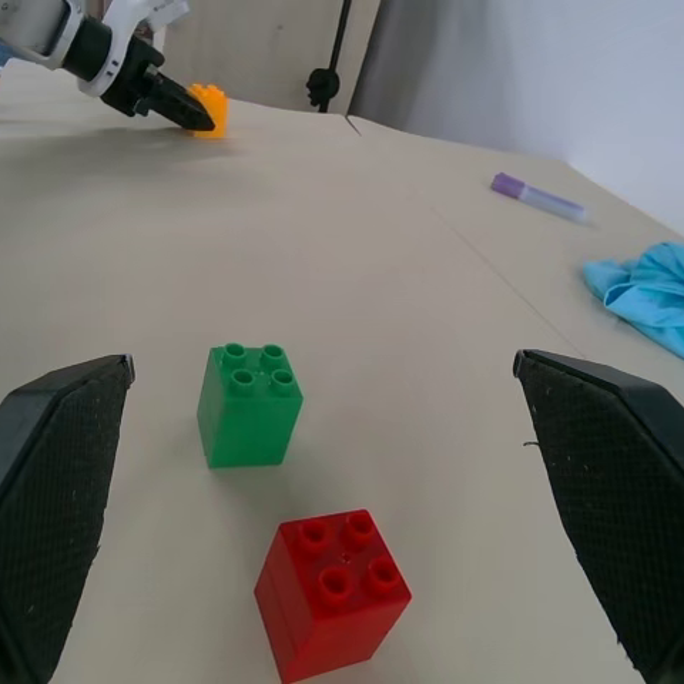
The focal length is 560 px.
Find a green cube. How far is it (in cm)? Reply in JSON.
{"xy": [248, 405], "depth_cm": 20.9}
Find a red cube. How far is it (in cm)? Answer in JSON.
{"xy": [332, 590], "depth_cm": 15.5}
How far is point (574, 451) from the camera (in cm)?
8.4
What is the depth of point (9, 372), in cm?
23.8
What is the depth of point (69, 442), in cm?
7.4
